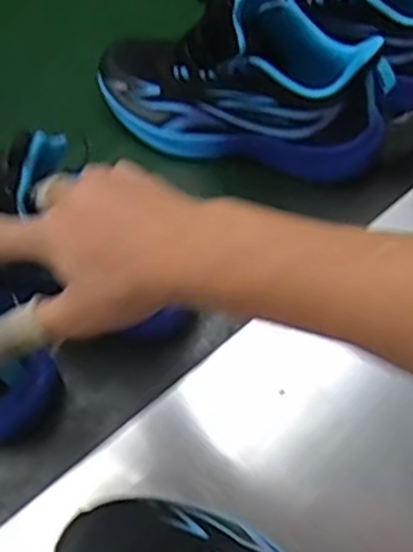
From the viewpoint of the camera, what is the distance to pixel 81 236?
1.144ft

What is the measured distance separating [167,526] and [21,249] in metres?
0.168

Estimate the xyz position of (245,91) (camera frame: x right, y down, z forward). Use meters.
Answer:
(0.030, -0.142, 0.572)

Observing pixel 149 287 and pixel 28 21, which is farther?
pixel 28 21

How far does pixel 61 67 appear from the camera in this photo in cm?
73.9

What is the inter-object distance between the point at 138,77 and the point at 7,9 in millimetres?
188

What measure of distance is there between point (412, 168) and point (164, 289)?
1.327 ft

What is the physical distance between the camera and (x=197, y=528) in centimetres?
40.5

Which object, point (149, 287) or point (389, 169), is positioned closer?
point (149, 287)

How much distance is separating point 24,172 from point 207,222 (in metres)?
0.182

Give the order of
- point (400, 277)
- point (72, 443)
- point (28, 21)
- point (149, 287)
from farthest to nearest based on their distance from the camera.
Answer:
point (28, 21)
point (72, 443)
point (149, 287)
point (400, 277)

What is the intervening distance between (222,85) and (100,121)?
0.575 feet

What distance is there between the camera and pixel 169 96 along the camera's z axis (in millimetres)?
625

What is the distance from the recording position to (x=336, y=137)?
2.008 feet

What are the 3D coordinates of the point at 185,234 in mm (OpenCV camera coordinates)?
(-9, -18, 323)

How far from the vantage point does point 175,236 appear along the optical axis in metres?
0.324

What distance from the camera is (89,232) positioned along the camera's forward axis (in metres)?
0.347

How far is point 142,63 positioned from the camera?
63.8 cm

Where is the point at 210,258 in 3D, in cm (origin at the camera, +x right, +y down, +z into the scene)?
(0.2, -0.7, 31.7)

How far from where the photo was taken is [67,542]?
0.416 meters

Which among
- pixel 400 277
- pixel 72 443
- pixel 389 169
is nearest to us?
pixel 400 277

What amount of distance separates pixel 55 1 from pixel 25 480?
466mm

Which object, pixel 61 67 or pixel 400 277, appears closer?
pixel 400 277
